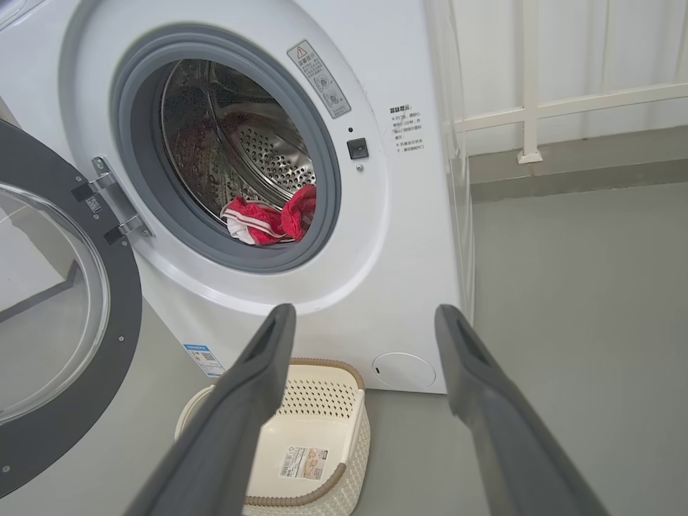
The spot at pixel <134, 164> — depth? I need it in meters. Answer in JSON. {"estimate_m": 0.490}
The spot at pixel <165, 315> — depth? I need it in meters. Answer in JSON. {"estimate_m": 0.669}
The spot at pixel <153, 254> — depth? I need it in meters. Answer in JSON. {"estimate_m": 0.585}
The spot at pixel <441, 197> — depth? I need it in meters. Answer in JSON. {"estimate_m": 0.372}
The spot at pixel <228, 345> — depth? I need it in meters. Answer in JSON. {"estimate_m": 0.667}
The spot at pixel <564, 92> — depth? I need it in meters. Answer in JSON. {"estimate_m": 0.975}
